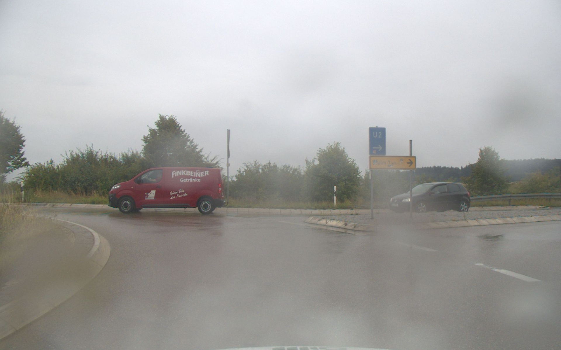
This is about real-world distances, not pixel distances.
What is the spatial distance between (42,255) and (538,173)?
43842 millimetres

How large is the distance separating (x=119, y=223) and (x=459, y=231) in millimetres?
10409

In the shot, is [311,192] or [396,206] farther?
[311,192]

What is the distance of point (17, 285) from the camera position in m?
5.85

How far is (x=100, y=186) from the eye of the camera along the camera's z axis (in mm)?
29757

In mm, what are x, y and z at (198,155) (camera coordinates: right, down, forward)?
(-5705, -1070, 31092)

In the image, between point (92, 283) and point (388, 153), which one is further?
point (388, 153)

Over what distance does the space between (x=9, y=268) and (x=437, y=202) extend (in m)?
12.9

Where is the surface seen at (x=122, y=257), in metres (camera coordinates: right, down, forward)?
(-3.00, 1.50, 8.70)

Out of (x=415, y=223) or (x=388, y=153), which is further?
(x=388, y=153)

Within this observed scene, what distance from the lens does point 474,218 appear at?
16015 millimetres

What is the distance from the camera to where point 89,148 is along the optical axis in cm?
3475

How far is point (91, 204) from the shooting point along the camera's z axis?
80.6ft

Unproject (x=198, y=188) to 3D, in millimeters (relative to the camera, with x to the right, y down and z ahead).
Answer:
(-3653, 675, 19877)

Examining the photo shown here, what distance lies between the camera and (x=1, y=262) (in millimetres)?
6327

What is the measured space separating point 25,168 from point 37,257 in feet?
93.1

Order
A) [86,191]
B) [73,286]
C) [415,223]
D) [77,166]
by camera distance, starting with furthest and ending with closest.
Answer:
[77,166], [86,191], [415,223], [73,286]

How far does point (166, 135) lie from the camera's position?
29.4 meters

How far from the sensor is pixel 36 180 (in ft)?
101

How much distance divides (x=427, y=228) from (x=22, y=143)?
3057 centimetres

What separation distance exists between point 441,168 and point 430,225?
230 centimetres

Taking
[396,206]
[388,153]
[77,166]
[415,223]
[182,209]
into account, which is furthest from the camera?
[77,166]

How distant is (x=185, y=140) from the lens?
98.9ft
